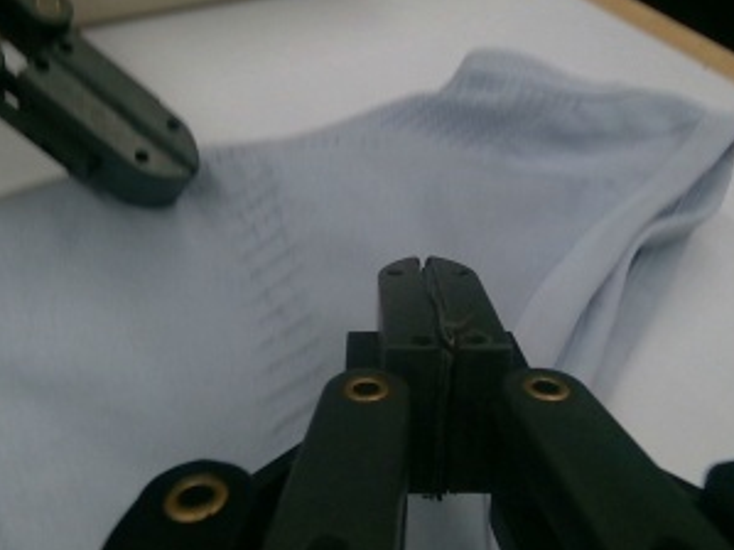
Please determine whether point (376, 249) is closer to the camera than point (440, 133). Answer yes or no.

Yes

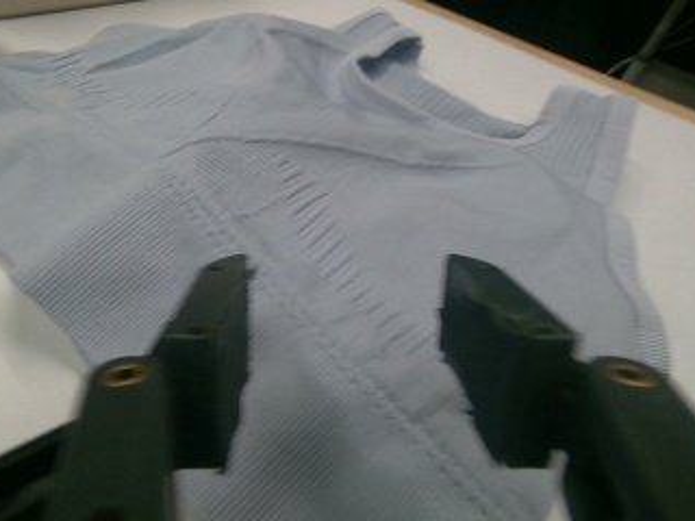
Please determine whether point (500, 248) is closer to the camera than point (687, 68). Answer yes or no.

Yes

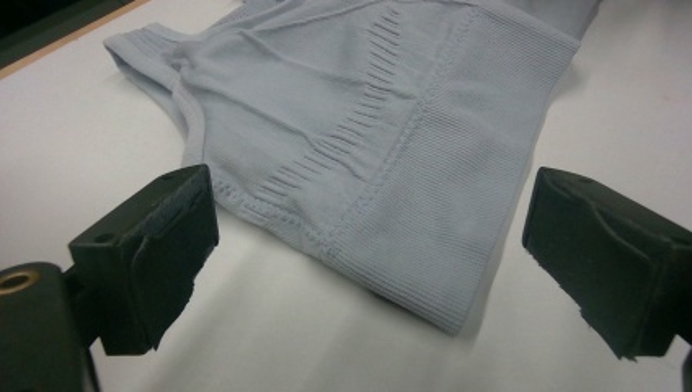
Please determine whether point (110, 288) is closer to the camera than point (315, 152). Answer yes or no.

Yes

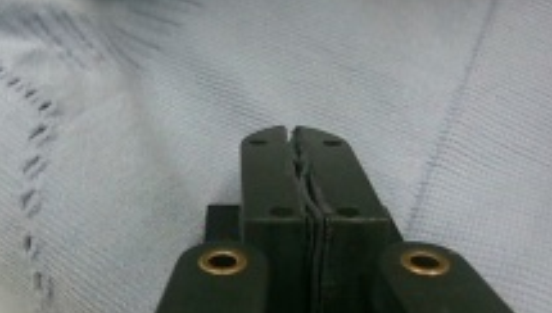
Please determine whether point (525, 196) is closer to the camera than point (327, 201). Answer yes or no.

No

